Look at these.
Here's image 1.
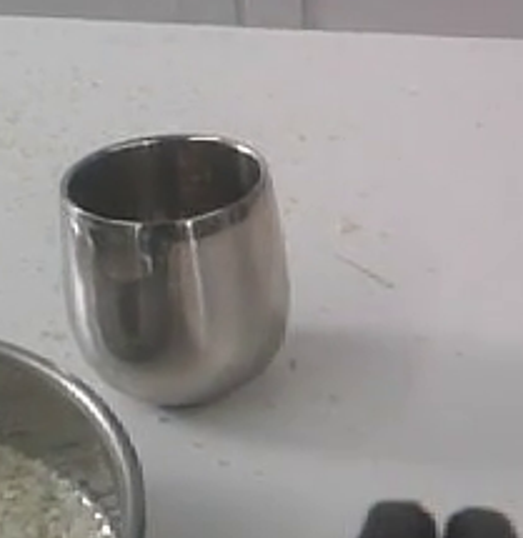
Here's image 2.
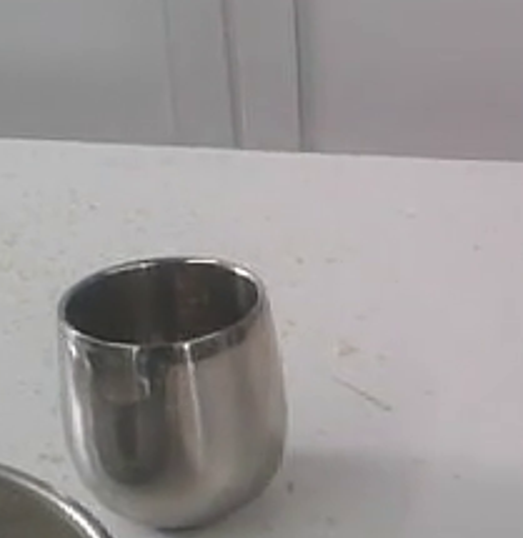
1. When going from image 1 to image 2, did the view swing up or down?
Up.
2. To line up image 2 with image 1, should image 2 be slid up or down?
Up.
